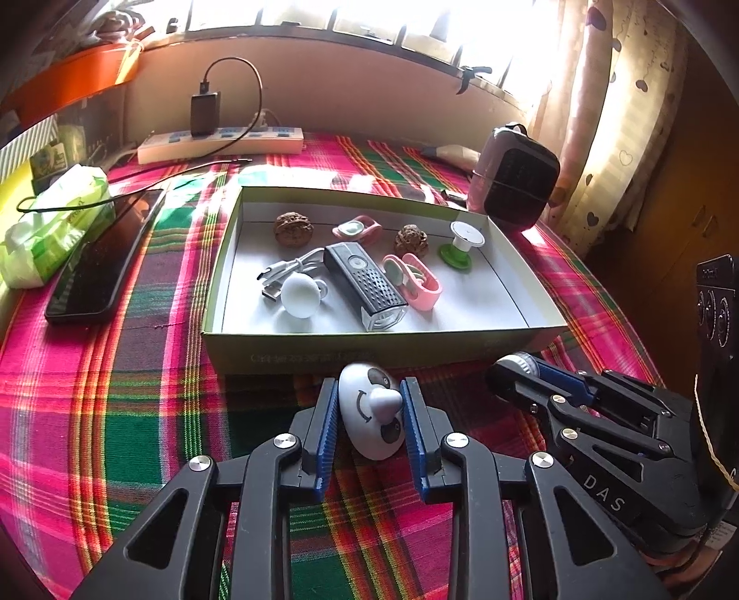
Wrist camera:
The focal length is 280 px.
### Order pixel (199,339) and pixel (470,380) by distance to the camera: which is closest?
pixel (199,339)

### Find the distance between pixel (487,95) and the camera. [mm]
472mm

### What margin of depth does pixel (241,302) have over pixel (321,422)? [mm]
73mm

### Pixel (170,414) vs pixel (389,153): is the first one farther from the camera? True or false?
false

### Tell me how far it is between pixel (487,95) and pixel (321,422). [mm]
726mm

